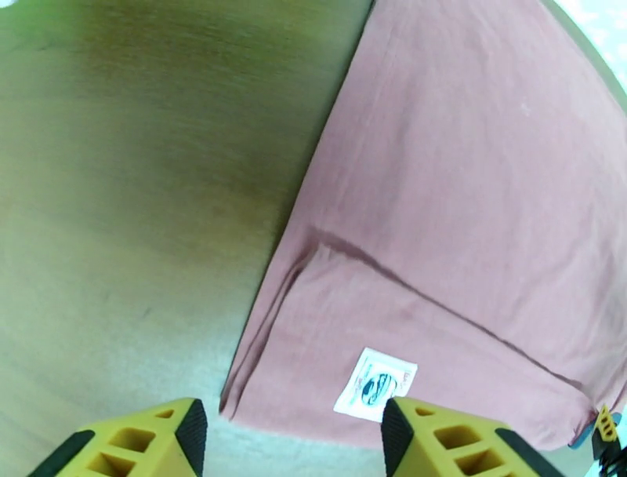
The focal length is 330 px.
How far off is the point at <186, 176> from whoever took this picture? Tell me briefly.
Roughly 151 millimeters.

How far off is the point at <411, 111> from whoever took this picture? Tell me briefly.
Roughly 165 millimeters.

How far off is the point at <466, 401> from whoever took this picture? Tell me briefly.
Roughly 194 millimeters.

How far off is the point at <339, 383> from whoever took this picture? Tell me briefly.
Roughly 175 millimeters.

